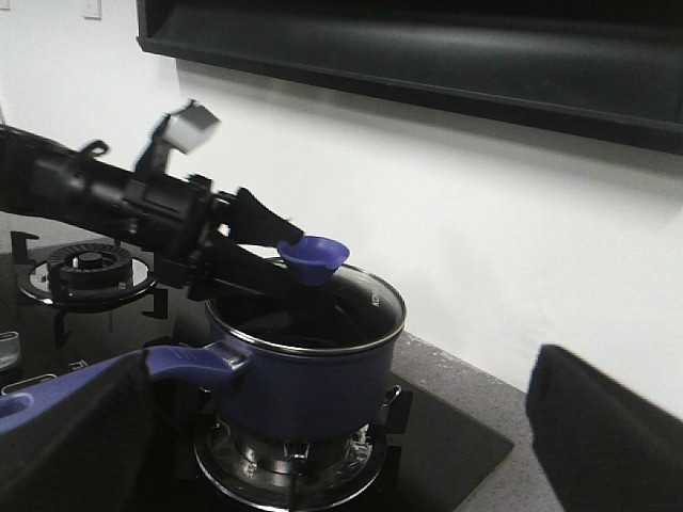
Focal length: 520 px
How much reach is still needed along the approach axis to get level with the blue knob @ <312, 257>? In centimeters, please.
29.8

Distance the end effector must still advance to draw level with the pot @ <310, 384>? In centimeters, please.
22.8

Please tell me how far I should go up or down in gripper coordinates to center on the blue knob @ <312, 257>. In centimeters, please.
down: 8.9

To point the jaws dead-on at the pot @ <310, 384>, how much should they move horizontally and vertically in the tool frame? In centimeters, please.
left: 2.4, then down: 16.2

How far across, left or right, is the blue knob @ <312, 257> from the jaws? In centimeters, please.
left: 2.4

